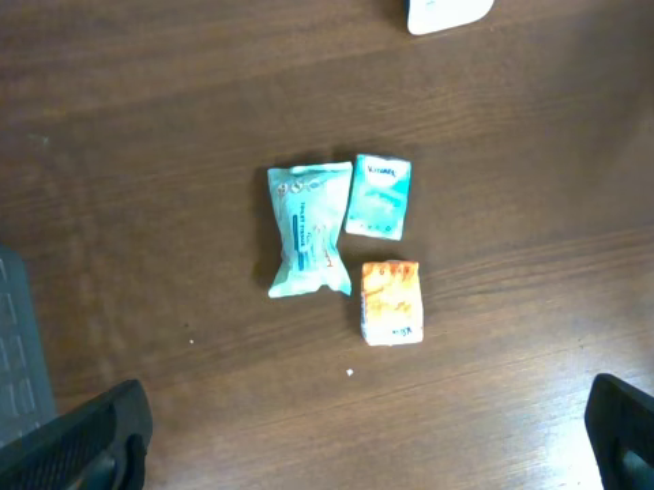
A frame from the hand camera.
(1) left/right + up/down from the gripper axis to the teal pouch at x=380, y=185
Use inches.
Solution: Right by 0.3 inches and down by 2.3 inches.
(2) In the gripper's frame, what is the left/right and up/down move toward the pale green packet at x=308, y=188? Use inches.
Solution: Left by 2.3 inches and down by 2.2 inches.
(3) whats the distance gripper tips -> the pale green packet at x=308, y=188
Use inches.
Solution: 12.5 inches.
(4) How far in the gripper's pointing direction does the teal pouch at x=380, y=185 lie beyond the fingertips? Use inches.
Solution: 12.7 inches.
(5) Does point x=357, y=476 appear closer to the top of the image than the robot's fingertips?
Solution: No.
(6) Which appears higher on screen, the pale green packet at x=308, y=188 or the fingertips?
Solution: The pale green packet at x=308, y=188.
